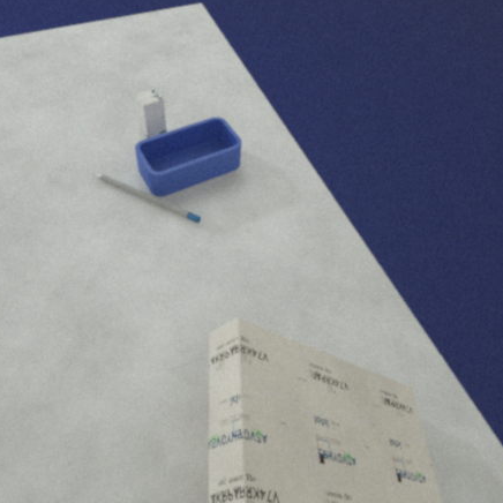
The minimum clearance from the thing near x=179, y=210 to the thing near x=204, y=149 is 4 millimetres.
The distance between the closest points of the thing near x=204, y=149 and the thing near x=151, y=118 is 23 millimetres.
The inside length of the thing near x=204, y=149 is 95 millimetres.
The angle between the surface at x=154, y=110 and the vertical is 1 degree.
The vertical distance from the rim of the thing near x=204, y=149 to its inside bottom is 27 millimetres.
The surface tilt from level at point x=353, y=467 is 39 degrees.
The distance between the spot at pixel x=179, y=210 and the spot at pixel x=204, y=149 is 94 millimetres.
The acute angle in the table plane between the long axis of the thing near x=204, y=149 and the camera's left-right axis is 30 degrees.
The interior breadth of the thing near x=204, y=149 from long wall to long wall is 46 millimetres.
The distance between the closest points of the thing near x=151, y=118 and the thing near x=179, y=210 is 64 millimetres.
